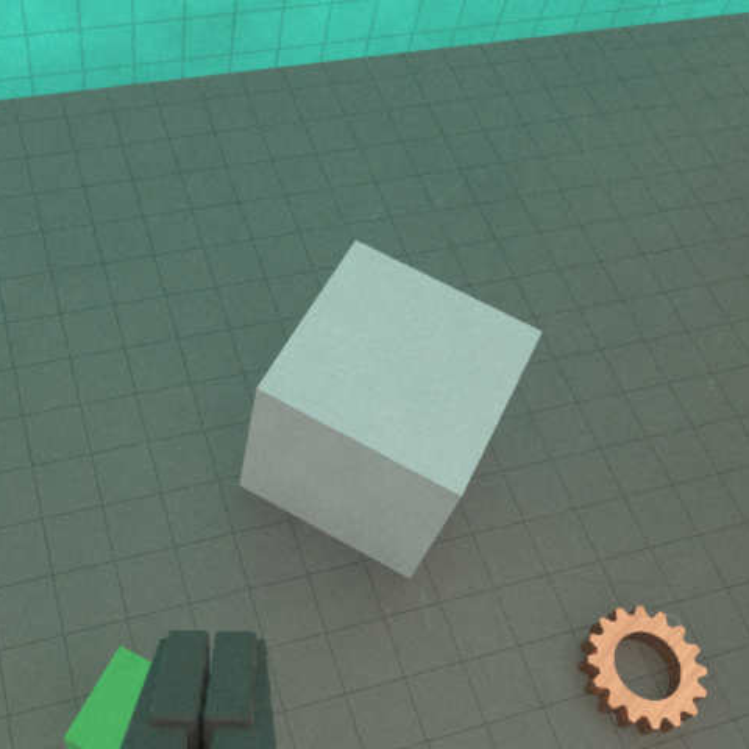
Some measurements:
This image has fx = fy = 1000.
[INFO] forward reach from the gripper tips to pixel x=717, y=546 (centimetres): 13
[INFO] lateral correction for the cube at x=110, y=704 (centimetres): left: 3
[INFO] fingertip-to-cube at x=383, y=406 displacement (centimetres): right: 3, then up: 1, then forward: 9
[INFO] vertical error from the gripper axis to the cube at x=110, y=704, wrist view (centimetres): down: 5
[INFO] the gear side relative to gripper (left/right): right
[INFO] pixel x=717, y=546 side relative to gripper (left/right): right
